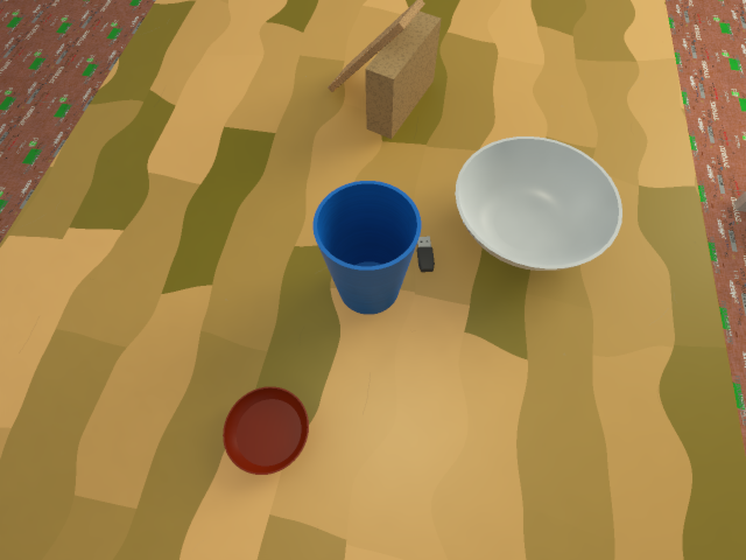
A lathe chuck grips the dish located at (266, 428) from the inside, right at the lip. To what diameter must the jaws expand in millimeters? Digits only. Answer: 62
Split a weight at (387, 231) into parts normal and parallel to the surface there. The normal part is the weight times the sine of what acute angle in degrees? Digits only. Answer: 7
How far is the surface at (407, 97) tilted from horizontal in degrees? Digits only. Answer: 90
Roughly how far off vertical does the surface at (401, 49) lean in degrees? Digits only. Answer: 90
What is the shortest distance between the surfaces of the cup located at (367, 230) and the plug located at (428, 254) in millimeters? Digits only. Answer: 21
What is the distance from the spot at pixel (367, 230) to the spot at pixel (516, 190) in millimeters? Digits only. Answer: 170
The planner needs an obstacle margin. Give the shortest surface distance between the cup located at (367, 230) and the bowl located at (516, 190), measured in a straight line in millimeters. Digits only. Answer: 57
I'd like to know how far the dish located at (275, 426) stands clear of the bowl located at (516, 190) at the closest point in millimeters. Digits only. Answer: 194
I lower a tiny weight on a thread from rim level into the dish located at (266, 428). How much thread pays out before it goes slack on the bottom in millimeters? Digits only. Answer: 10
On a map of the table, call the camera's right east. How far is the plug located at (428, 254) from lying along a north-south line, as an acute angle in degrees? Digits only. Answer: 2
